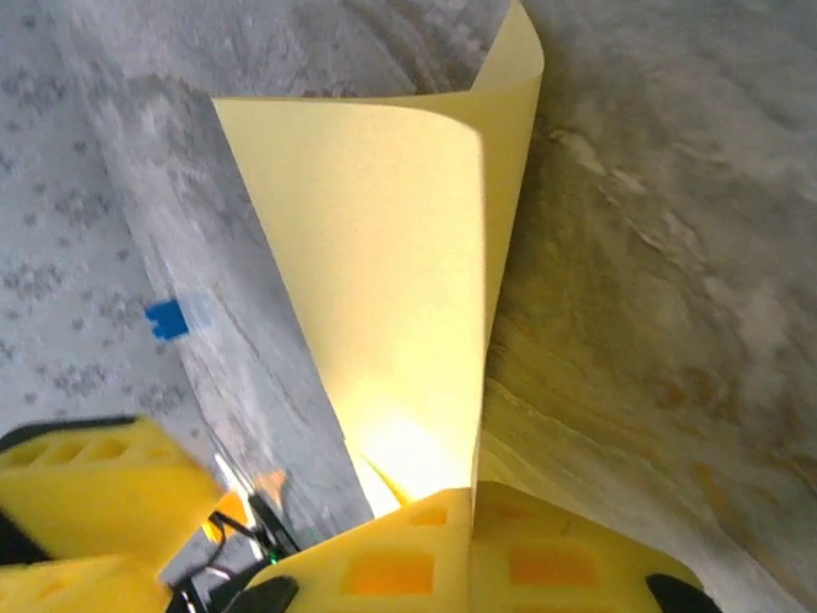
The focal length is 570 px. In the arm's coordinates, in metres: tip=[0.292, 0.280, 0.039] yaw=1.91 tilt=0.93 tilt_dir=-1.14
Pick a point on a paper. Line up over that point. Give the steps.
Paper: pixel (384, 197)
Where the gripper would land: (572, 449)
Offset right in the image ≈ -0.030 m
Offset up in the image ≈ 0.044 m
Image right, in the arm's axes = (cos(yaw), sin(yaw)) = (cos(1.91), sin(1.91)) = (-0.333, 0.943)
Image up, in the arm's axes = (-sin(yaw), cos(yaw)) = (-0.943, -0.333)
Move = offset right · image right + offset up · image up = -0.030 · (-0.333, 0.943) + 0.044 · (-0.943, -0.333) = (-0.032, -0.043) m
New position = tip + move = (0.292, 0.280) + (-0.032, -0.043) = (0.260, 0.237) m
Distance to move = √((-0.032)² + (-0.043)²) = 0.054 m
Lined up already (within 0.02 m)? 0.054 ≥ 0.02, so no
